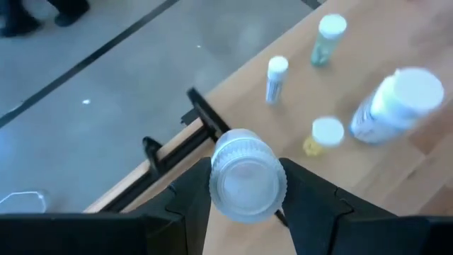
**Question:** If the photo were flipped upside down, which of the small white bottle near x=277, y=68 or the white cap near x=333, y=24 would end up nearer the bottom edge?
**Answer:** the white cap

**Question:** If the robot must leave behind whichever item appears nearer the bottom of the photo, which of the white cap near x=333, y=24 or the small white bottle near x=277, y=68 does it take?
**Answer:** the white cap

